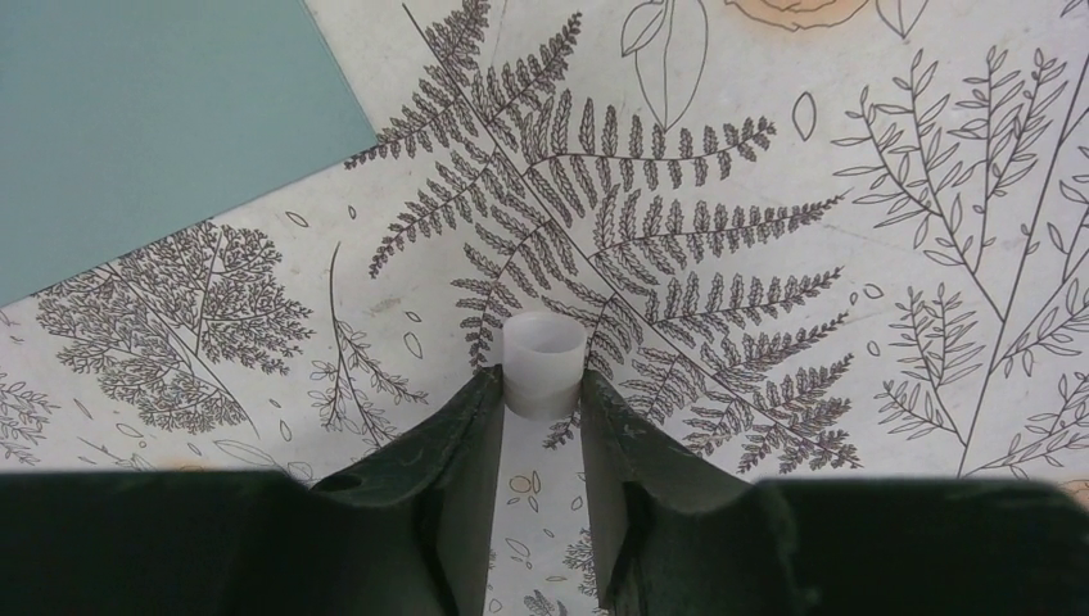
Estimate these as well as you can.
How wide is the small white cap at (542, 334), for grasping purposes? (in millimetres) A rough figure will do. I'd put it at 19 mm.
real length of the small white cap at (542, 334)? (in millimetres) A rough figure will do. That's around 27 mm.
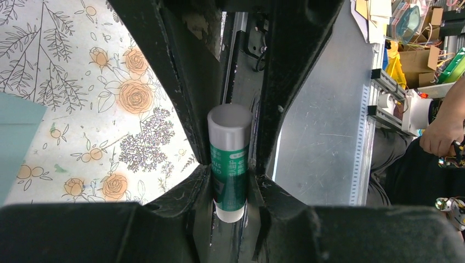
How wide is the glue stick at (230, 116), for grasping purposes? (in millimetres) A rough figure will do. I'd put it at 17 mm.
